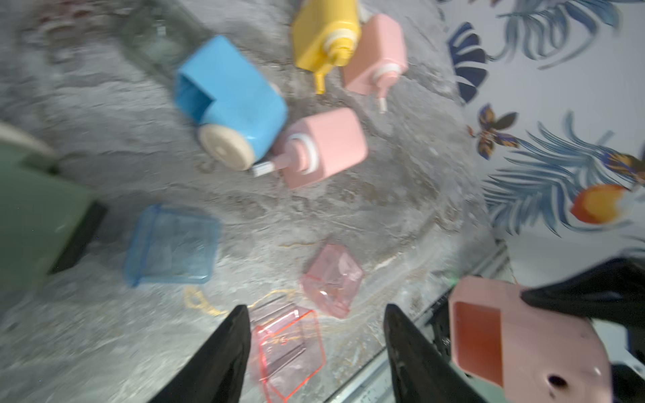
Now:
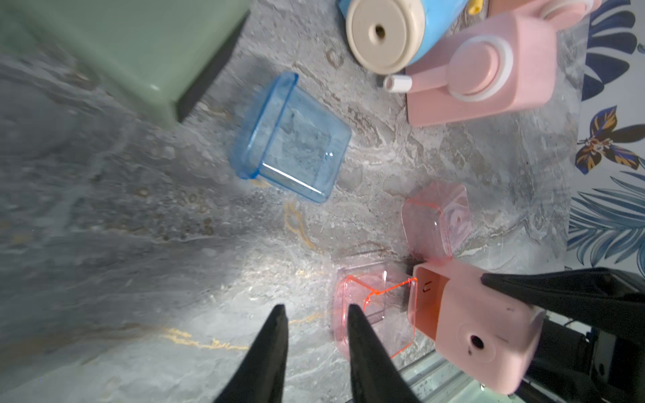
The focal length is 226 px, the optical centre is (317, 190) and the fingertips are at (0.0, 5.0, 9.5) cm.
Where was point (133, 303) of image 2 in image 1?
out of view
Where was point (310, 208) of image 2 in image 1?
[208, 284]
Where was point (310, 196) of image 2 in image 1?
[192, 281]
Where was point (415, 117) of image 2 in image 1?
[291, 182]
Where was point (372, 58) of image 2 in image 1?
[230, 163]
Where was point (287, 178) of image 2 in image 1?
[165, 277]
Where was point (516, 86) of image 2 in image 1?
[324, 162]
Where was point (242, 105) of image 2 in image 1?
[128, 231]
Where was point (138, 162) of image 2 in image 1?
[45, 303]
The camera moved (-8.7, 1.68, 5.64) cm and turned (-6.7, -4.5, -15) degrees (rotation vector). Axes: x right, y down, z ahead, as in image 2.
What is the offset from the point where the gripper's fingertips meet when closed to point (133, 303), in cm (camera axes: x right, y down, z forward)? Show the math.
In image 1: out of view, so can't triangulate
Depth ≈ 10.7 cm
Right of the camera ≈ -8.7 cm
Down from the camera ≈ 5.0 cm
From the fingertips = (right, down, depth) - fingertips = (-8.7, 5.0, 10.7) - (0.0, 5.0, 9.5) = (-8.7, 0.0, 1.2) cm
Between the fingers? no
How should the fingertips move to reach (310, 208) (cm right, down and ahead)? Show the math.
In image 1: (208, 284)
Lens distortion: small
With the camera's turn undone = (208, 284) rotated by (6.7, 4.5, 15) degrees = (216, 225)
Disparity in x = 216 - 310 = -94 px
Pixels from centre = 216 - 317 = -101 px
Depth = (focal length · move right - pixels from centre · move ahead) / disparity = (226 · (-8.7) - (-101) · 5.64) / (-94) = (-1966.2 - (-569.64)) / (-94) = -1396.56 / (-94) = 14.9 cm
Right of the camera = (x - centre x) · depth / focal length = (310 - 317) · 14.9 / 226 = -0.5 cm
Down from the camera = (y - centre y) · depth / focal length = (208 - 190) · 14.9 / 226 = 1.2 cm
From the fingertips = (right, down, depth) - fingertips = (-0.5, 1.2, 14.9) - (0.0, 5.0, 9.5) = (-0.5, -3.8, 5.4) cm
Between the fingers? no
